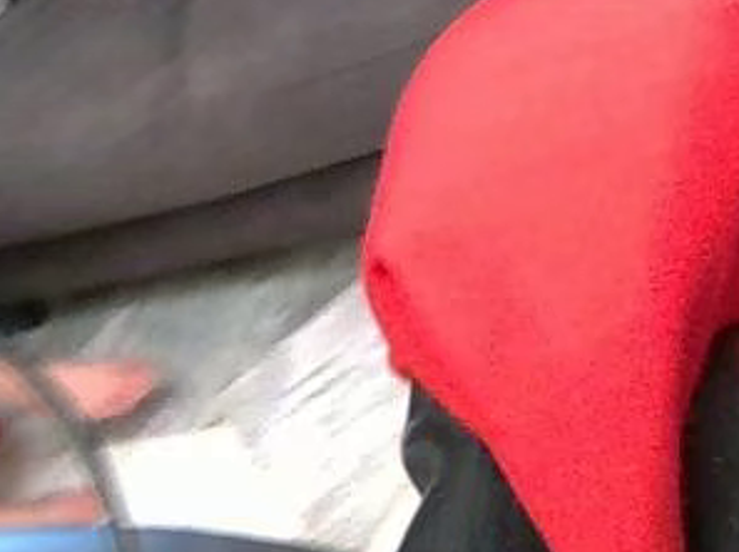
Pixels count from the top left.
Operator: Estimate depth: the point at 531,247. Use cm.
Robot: Around 7.1 centimeters.
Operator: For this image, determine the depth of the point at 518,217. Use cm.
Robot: I'd say 7.3 centimeters.
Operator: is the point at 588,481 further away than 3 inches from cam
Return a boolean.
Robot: false
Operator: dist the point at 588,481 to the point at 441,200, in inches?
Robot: I get 1.1 inches.
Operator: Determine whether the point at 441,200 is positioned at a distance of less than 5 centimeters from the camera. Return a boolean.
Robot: false
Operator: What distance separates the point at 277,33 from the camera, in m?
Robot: It's roughly 0.922 meters from the lens.
